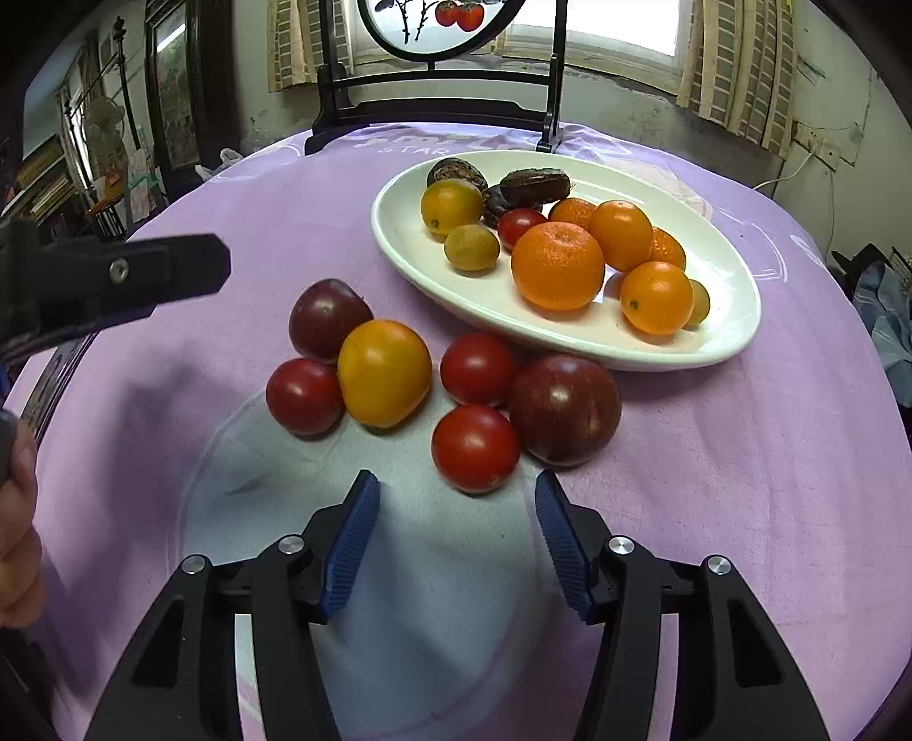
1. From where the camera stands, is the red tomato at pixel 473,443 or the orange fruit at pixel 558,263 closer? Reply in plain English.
Of the red tomato at pixel 473,443 and the orange fruit at pixel 558,263, nearest the camera position is the red tomato.
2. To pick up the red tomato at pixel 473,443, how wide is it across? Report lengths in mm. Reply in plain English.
The red tomato at pixel 473,443 is roughly 29 millimeters across.
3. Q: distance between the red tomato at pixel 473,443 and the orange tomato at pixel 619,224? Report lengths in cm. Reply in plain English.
The orange tomato at pixel 619,224 lies at a distance from the red tomato at pixel 473,443 of about 12.9 centimeters.
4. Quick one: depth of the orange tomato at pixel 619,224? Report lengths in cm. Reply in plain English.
The distance between the lens and the orange tomato at pixel 619,224 is 14.7 centimeters.
